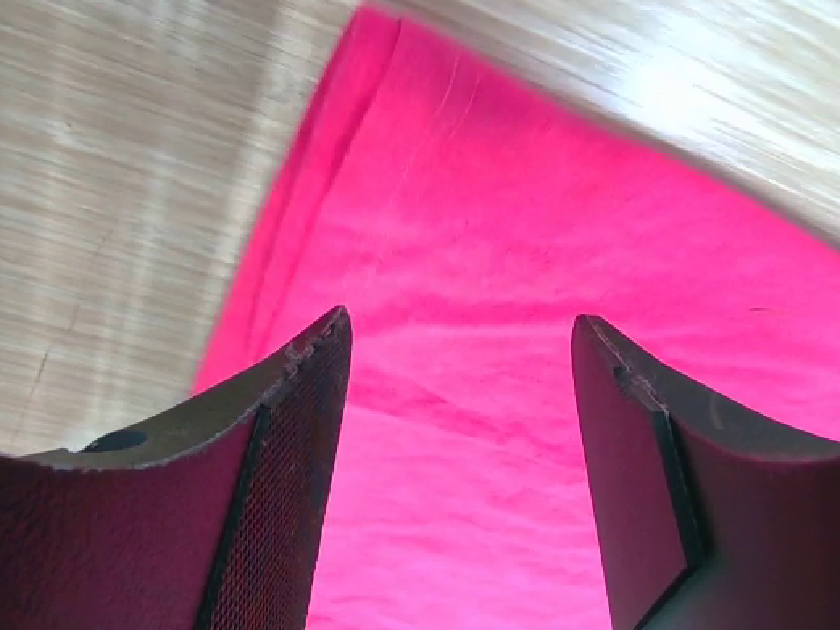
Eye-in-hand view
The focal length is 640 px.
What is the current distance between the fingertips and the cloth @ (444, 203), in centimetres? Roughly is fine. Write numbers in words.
four centimetres
